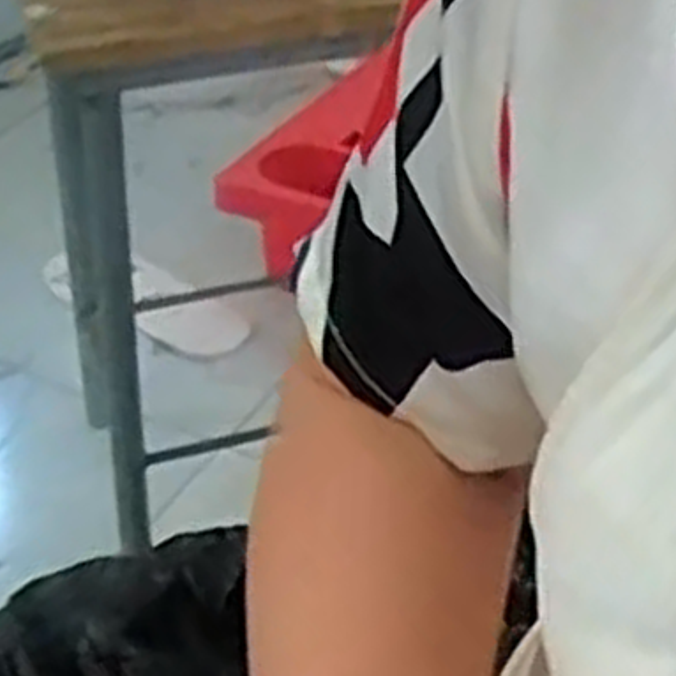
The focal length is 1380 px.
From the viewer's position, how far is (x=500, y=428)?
15.31 inches

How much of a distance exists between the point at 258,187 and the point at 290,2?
0.63 metres

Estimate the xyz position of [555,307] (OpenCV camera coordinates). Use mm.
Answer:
(42, -6, 267)

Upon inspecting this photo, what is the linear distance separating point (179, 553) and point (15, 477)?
49.7 cm

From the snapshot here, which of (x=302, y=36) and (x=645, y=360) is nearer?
(x=645, y=360)

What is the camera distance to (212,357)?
4.783ft

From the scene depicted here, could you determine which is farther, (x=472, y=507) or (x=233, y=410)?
(x=233, y=410)

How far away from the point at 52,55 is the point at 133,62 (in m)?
0.05

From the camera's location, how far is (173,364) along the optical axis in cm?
143.2

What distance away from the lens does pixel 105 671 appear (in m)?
0.83

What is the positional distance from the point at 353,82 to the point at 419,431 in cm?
132.9

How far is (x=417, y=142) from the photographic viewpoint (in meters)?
0.34

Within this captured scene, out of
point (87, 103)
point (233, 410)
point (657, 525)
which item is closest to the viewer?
point (657, 525)

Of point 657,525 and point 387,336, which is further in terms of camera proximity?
point 387,336

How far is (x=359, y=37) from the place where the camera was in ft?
3.12

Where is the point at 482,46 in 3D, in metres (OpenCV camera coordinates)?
(0.031, -0.063, 0.294)

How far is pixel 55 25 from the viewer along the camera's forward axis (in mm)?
916

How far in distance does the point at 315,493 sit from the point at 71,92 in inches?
22.93

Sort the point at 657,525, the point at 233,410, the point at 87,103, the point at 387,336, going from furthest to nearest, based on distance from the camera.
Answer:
the point at 233,410, the point at 87,103, the point at 387,336, the point at 657,525

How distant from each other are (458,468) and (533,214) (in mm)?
153

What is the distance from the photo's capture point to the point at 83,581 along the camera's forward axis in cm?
92.7

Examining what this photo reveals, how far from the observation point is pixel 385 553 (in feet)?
1.28

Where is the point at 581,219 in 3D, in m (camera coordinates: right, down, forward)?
(0.047, -0.022, 0.260)
